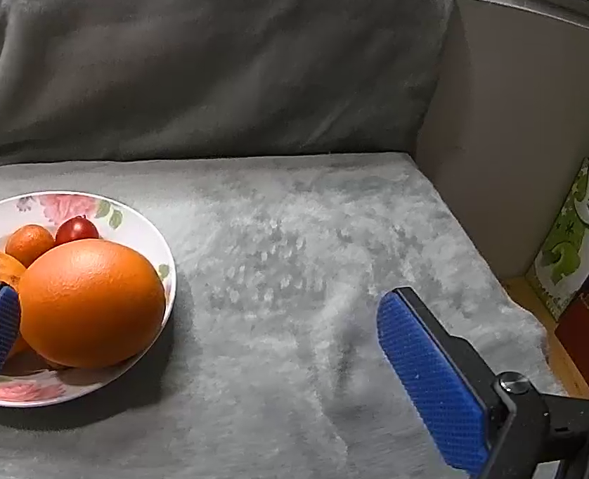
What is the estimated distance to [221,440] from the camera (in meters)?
0.207

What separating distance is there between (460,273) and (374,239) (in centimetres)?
7.8

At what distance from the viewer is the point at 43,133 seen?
0.355 meters

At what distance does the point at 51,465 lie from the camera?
174mm

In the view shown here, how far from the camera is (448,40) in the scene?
396 millimetres

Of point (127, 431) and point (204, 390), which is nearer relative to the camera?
point (127, 431)

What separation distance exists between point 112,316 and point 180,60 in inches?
10.07

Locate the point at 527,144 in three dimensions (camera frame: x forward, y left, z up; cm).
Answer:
(52.6, -32.7, 11.1)

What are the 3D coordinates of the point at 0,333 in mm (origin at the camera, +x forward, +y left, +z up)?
(87, 70, -26)

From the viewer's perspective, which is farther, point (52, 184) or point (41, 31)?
point (52, 184)

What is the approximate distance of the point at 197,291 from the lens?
0.942ft

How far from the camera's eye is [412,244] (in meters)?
0.354

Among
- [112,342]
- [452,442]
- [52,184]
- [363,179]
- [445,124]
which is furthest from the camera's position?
[445,124]

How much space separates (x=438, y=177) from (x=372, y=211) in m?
0.187

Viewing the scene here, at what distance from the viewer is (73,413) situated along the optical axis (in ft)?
0.656

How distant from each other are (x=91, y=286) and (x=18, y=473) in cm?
11.2

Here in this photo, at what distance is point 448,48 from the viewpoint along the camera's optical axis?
0.403m

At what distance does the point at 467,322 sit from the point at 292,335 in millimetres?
127

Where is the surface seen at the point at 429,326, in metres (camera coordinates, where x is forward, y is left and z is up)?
(0.101, -0.033, -0.022)

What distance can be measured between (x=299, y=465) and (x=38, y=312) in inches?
5.88

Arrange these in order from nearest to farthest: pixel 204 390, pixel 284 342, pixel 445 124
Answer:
pixel 204 390 < pixel 284 342 < pixel 445 124

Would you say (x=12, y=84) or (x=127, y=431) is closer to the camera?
(x=127, y=431)

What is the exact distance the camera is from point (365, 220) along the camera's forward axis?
1.214ft
